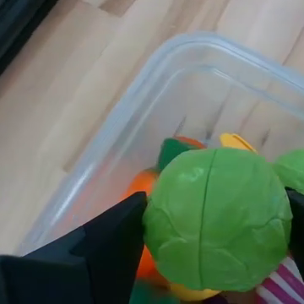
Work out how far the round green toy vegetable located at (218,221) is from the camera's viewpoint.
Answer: Roughly 0.076 metres.
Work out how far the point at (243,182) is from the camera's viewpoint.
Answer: Roughly 0.080 metres.
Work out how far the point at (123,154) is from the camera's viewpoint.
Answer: Roughly 0.183 metres.
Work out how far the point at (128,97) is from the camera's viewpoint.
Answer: Roughly 0.118 metres.
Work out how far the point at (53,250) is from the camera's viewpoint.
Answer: Roughly 0.064 metres.
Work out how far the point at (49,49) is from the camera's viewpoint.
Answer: Roughly 0.206 metres.
